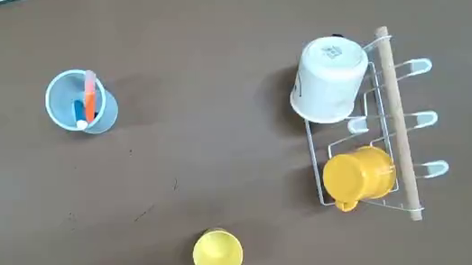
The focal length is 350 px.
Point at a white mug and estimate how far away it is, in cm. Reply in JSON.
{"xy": [332, 68], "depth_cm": 44.5}
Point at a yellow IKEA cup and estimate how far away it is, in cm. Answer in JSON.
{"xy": [217, 251], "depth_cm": 57.9}
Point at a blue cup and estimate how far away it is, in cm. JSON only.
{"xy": [66, 89], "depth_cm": 53.9}
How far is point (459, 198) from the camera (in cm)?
60.7
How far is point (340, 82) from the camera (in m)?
0.45
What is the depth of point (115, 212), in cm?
61.7
